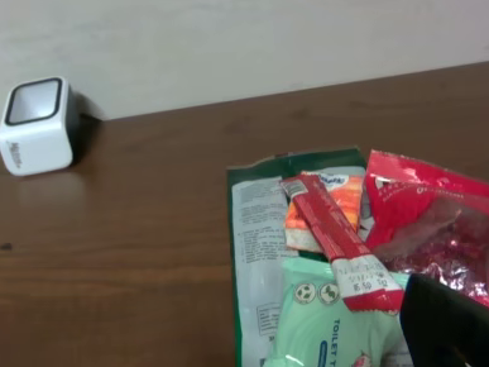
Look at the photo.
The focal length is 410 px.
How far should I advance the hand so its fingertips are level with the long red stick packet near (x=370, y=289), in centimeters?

The approach depth from the fingertips to the long red stick packet near (x=370, y=289) is about 9.7cm.

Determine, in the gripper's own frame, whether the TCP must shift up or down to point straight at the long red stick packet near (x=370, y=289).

To aim directly at the long red stick packet near (x=370, y=289), the end effector must shift, in its own frame, down.

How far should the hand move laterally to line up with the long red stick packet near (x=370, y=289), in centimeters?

The arm's lateral step to align the jaws with the long red stick packet near (x=370, y=289) is 9.5cm to the right.

